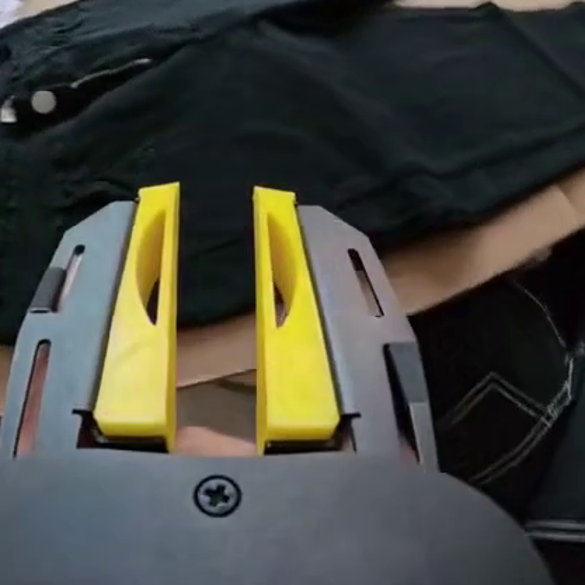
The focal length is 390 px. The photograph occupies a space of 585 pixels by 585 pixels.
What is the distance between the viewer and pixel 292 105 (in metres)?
0.388

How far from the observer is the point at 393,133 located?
39.1 cm

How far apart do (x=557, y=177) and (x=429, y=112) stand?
0.569 feet

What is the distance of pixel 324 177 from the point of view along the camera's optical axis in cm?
36.6

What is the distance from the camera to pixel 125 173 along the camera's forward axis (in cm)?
33.9

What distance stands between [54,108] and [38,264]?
0.200 meters

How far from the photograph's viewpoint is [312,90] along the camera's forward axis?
0.396m

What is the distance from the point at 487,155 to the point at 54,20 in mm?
675

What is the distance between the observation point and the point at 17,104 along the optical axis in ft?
1.131

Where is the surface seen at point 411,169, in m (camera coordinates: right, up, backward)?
(0.122, 0.116, -0.376)

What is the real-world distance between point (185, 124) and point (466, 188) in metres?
0.297

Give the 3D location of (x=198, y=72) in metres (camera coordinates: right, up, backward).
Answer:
(-0.101, 0.246, -0.387)

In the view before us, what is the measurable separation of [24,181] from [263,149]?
0.813 ft

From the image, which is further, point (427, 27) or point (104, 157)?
point (427, 27)

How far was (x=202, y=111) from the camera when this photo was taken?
0.374m

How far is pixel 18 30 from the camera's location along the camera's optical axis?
43.6cm

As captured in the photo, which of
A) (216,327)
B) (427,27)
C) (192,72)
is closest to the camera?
(216,327)

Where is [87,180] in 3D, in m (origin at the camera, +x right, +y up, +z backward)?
(-0.195, 0.101, -0.330)

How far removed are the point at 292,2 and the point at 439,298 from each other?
428 mm

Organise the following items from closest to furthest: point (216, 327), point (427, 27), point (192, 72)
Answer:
point (216, 327) → point (192, 72) → point (427, 27)

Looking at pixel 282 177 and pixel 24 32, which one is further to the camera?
pixel 24 32

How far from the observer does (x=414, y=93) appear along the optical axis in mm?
420

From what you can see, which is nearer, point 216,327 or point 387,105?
point 216,327
